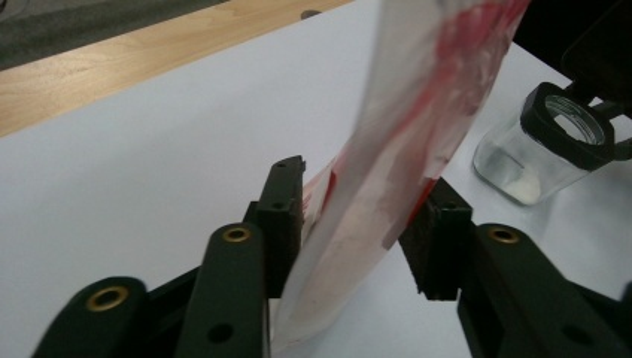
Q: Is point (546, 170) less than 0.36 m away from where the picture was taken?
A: yes
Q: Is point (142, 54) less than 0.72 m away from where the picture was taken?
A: yes
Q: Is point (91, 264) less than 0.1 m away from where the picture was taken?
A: no
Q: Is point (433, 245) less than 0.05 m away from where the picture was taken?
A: no
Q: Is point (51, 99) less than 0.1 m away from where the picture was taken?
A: no
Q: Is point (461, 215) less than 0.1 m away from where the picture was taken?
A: yes
